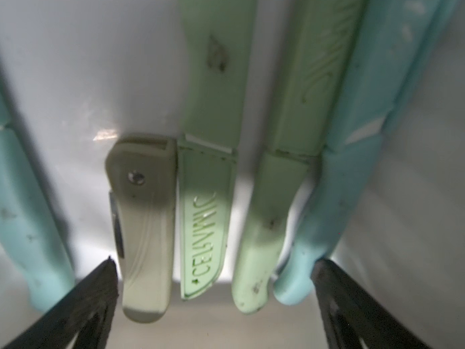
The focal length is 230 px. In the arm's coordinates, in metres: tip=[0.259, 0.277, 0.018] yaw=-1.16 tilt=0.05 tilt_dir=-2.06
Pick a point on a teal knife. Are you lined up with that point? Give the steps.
Teal knife: pixel (13, 204)
Where the gripper would land: (222, 272)
Gap right in the picture ≈ -0.070 m
Gap up in the picture ≈ 0.037 m
Picture right, in the arm's axes = (cos(yaw), sin(yaw)) = (cos(-1.16), sin(-1.16)) = (0.399, -0.917)
Picture up, in the arm's axes = (-sin(yaw), cos(yaw)) = (0.917, 0.399)
Move = gap right * picture right + gap up * picture up = -0.070 * (0.399, -0.917) + 0.037 * (0.917, 0.399) = (0.006, 0.079) m
Target = tip + move = (0.259, 0.277) + (0.006, 0.079) = (0.265, 0.356) m
Length of the move = sqrt(0.006^2 + 0.079^2) = 0.079 m
Lined up (within 0.02 m)? 0.079 >= 0.02, so no
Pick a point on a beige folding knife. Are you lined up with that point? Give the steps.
Beige folding knife: pixel (146, 243)
Where the gripper would land: (222, 272)
Gap right in the picture ≈ -0.027 m
Gap up in the picture ≈ 0.024 m
Picture right, in the arm's axes = (cos(yaw), sin(yaw)) = (cos(-1.16), sin(-1.16)) = (0.399, -0.917)
Picture up, in the arm's axes = (-sin(yaw), cos(yaw)) = (0.917, 0.399)
Move = gap right * picture right + gap up * picture up = -0.027 * (0.399, -0.917) + 0.024 * (0.917, 0.399) = (0.011, 0.034) m
Target = tip + move = (0.259, 0.277) + (0.011, 0.034) = (0.270, 0.311) m
Length of the move = sqrt(0.011^2 + 0.034^2) = 0.036 m
Lined up (within 0.02 m)? 0.036 >= 0.02, so no
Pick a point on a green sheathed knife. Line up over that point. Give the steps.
Green sheathed knife: pixel (204, 225)
Where the gripper would land: (222, 272)
Gap right in the picture ≈ -0.006 m
Gap up in the picture ≈ 0.028 m
Picture right, in the arm's axes = (cos(yaw), sin(yaw)) = (cos(-1.16), sin(-1.16)) = (0.399, -0.917)
Picture up, in the arm's axes = (-sin(yaw), cos(yaw)) = (0.917, 0.399)
Move = gap right * picture right + gap up * picture up = -0.006 * (0.399, -0.917) + 0.028 * (0.917, 0.399) = (0.023, 0.017) m
Target = tip + move = (0.259, 0.277) + (0.023, 0.017) = (0.282, 0.294) m
Length of the move = sqrt(0.023^2 + 0.017^2) = 0.029 m
Already lined up (within 0.02 m)? 0.029 >= 0.02, so no
